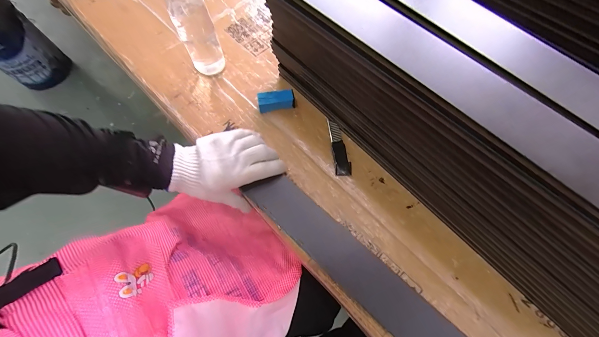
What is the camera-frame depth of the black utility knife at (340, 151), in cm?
43.1
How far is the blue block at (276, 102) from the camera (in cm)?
45.3
